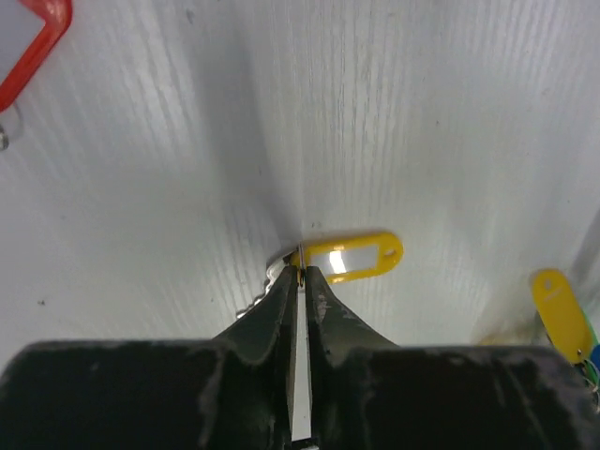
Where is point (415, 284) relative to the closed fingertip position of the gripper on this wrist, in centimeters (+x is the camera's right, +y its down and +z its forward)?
(5.5, 1.0, 2.5)

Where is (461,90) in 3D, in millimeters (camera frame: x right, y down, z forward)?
(51, -44, 118)

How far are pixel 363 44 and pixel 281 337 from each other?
0.084 metres

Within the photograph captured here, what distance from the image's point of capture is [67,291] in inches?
5.76

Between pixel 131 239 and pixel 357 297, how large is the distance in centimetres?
10.2

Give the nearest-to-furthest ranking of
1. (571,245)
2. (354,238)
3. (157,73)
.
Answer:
1. (157,73)
2. (354,238)
3. (571,245)

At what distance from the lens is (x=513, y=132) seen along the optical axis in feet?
0.429

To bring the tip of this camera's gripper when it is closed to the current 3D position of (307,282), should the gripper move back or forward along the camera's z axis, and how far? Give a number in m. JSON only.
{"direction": "back", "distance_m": 0.027}

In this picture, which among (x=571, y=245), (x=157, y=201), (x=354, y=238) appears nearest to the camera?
(x=157, y=201)

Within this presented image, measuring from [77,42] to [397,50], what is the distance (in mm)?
88

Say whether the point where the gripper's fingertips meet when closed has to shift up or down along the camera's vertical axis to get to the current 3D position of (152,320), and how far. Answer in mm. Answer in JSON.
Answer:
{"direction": "down", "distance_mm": 24}

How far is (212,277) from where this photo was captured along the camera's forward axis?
0.153 m

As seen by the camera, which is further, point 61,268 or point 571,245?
point 571,245

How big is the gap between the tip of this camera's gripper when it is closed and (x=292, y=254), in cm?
0.8

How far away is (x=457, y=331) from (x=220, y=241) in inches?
5.68

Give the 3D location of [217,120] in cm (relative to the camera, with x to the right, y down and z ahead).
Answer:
(-2.7, -3.2, 11.3)

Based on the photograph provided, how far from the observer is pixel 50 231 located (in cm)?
12.8

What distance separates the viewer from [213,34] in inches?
3.87

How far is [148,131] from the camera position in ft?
0.368

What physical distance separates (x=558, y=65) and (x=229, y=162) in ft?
0.368

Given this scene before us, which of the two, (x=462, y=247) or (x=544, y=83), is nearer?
(x=544, y=83)

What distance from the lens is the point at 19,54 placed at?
0.311ft

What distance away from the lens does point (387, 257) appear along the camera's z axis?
159mm

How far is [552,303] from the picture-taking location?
18.7cm

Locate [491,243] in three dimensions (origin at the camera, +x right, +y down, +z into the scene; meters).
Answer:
(0.084, 0.009, 0.165)

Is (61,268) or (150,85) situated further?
(61,268)

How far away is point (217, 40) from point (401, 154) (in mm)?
70
